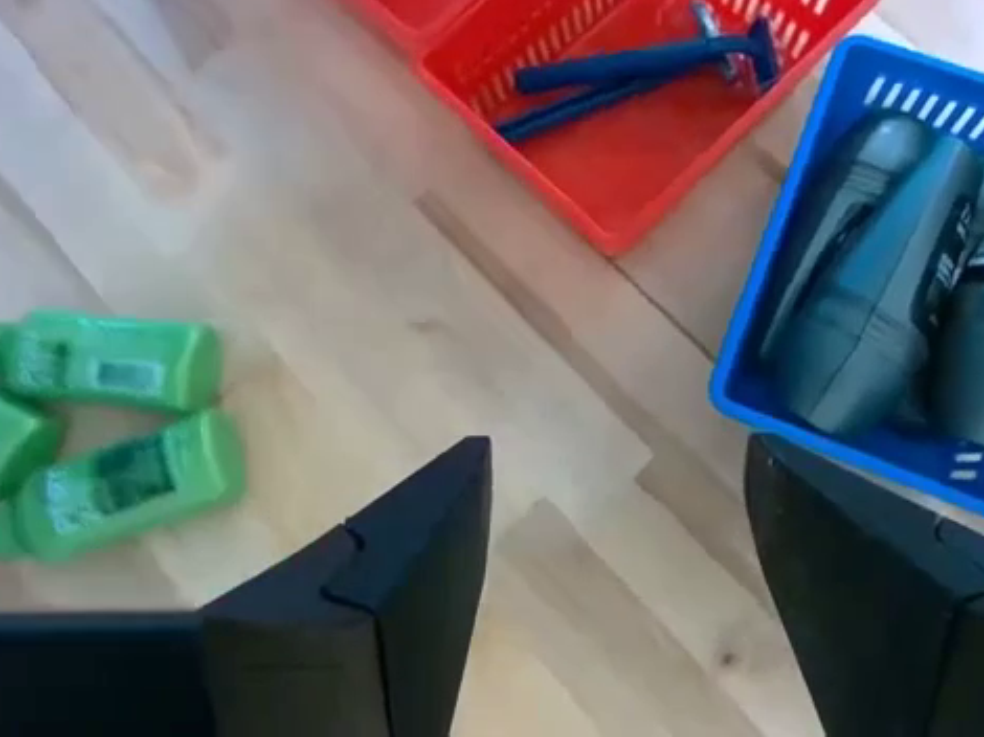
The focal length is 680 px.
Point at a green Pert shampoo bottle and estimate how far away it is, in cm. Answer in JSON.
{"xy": [61, 356], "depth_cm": 26.8}
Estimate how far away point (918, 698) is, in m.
0.064
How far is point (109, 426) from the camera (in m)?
0.286
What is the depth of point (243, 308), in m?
0.300
